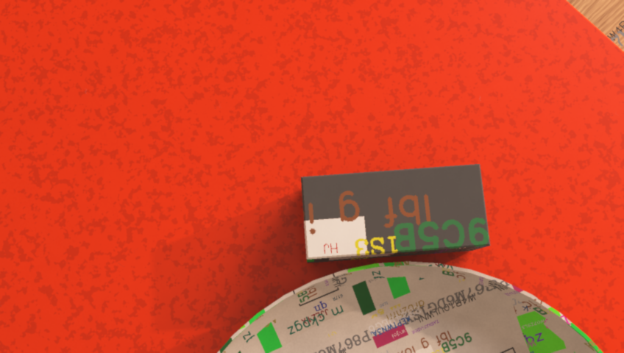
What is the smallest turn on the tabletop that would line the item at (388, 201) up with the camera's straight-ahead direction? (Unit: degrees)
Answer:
85
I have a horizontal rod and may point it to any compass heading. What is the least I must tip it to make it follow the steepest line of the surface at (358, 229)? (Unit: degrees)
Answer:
0
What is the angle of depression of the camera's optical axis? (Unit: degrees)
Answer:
79
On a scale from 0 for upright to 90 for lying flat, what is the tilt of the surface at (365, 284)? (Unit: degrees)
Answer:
50
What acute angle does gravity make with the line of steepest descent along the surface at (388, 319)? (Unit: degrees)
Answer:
90
